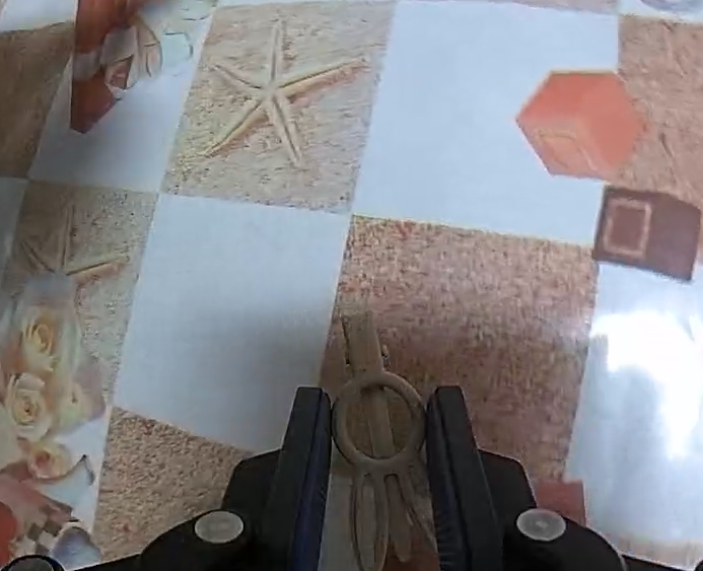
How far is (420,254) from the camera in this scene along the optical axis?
156 mm

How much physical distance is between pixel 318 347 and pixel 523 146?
74 millimetres

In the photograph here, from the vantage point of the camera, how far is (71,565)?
175 millimetres

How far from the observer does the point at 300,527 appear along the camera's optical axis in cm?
8.6

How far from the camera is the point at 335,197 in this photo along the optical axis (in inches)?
6.54

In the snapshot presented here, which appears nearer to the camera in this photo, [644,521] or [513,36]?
[644,521]

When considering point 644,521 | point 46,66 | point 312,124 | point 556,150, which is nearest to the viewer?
point 644,521

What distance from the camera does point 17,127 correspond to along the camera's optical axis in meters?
0.216

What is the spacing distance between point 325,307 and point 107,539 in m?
0.101

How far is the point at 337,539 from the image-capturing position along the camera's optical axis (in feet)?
0.490

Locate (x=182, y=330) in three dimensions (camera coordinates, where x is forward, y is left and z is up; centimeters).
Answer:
(17.5, 4.9, -1.3)

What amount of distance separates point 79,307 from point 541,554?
0.163 m

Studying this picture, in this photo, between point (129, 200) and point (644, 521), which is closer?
point (644, 521)

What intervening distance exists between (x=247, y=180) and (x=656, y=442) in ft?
0.425

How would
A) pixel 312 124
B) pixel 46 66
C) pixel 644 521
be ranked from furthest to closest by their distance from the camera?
1. pixel 46 66
2. pixel 312 124
3. pixel 644 521

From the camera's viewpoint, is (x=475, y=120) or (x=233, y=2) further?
(x=233, y=2)

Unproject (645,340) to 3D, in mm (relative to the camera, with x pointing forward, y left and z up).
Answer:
(135, -69, -14)

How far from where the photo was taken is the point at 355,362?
0.505ft

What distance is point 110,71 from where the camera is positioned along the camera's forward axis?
0.204 m

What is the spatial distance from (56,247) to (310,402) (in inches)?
4.95

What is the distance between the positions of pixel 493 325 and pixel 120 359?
0.362 feet

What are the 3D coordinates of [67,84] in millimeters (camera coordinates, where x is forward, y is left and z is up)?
(210, 108, 74)

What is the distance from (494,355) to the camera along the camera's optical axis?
0.146 metres
